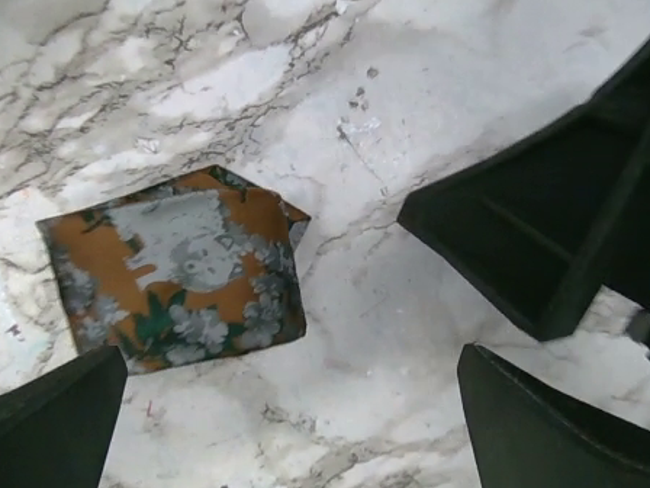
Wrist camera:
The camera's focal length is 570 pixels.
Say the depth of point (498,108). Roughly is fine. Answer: approx. 12 inches
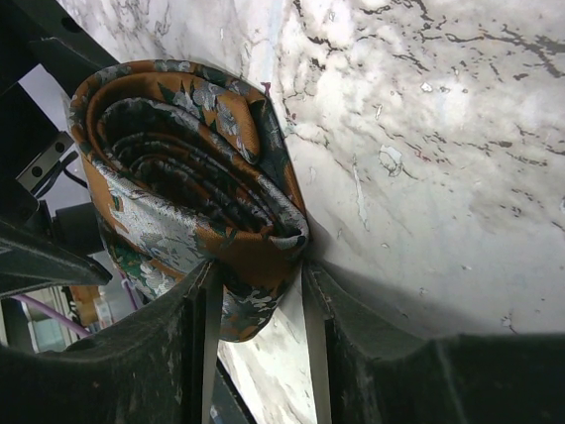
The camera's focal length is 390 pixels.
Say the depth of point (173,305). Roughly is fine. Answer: approx. 4 inches
